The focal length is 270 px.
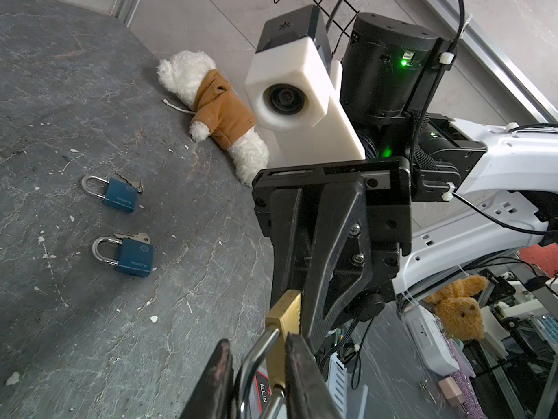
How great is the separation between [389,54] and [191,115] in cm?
50.7

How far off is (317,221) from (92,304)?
23.4 centimetres

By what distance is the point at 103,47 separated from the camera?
51.7cm

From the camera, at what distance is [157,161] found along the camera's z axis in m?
0.432

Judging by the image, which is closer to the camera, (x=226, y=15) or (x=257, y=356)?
(x=257, y=356)

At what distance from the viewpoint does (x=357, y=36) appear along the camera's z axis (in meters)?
0.201

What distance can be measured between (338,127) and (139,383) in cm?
25.9

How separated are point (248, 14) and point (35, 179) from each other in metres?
0.566

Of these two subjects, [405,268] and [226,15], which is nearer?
[405,268]

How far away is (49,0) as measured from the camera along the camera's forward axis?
48.4cm

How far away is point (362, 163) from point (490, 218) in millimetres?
294

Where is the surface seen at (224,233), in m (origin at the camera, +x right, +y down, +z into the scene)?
(-0.092, 0.035, 0.444)

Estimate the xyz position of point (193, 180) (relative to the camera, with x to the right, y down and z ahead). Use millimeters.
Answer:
(-152, -49, 471)

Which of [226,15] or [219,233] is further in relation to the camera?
[226,15]

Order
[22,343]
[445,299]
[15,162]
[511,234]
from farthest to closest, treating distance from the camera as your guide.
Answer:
[445,299] > [511,234] > [15,162] > [22,343]

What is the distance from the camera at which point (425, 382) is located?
0.611 metres

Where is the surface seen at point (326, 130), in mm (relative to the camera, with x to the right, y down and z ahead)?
(25, -41, 152)

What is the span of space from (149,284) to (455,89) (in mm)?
655

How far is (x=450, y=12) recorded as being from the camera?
0.521 metres

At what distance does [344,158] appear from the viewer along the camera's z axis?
0.172 meters

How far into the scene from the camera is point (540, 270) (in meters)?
0.653

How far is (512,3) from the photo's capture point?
20.29 inches

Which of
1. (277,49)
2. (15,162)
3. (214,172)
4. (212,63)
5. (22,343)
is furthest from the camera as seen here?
(212,63)
